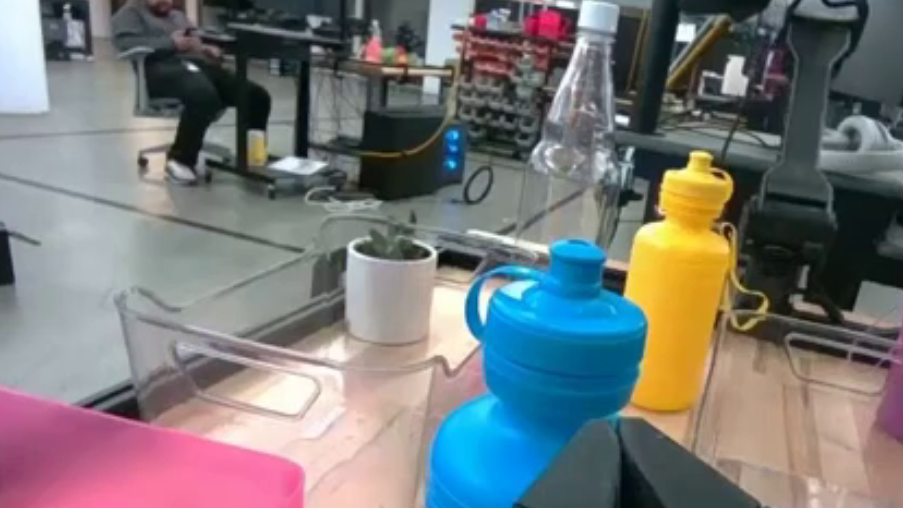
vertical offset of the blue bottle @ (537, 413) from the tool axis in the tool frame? 3 centimeters down
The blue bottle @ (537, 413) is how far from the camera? About 19 centimeters
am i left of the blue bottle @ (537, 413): No
